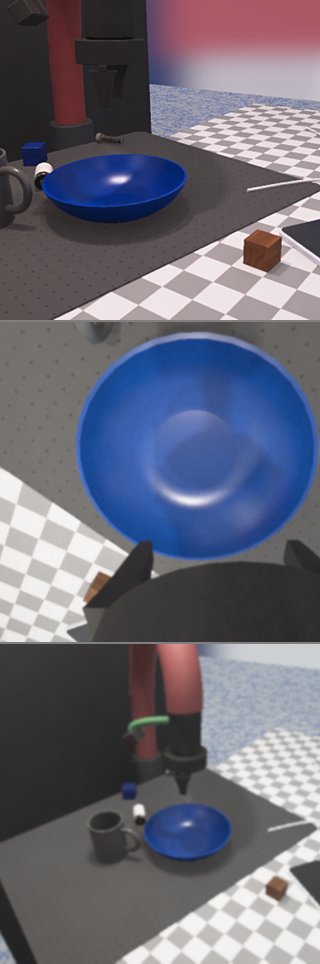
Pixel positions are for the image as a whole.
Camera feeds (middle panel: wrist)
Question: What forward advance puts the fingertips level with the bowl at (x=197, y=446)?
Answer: The bowl at (x=197, y=446): 5.2 inches.

